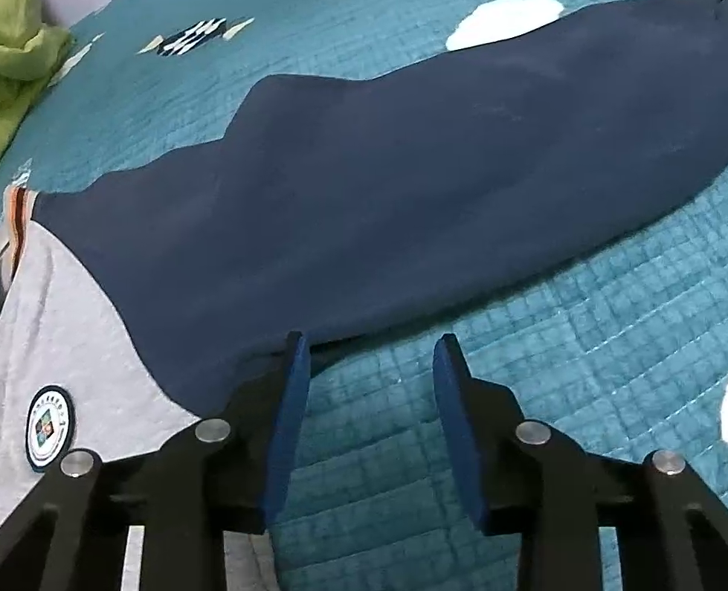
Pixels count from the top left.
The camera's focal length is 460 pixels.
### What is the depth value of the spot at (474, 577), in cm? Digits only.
14.1

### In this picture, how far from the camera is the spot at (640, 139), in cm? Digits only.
19.2

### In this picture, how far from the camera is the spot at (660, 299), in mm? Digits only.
173

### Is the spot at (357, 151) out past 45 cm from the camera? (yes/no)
No.

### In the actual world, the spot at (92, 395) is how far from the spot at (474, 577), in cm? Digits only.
21.1

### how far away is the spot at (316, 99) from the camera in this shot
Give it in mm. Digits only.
290

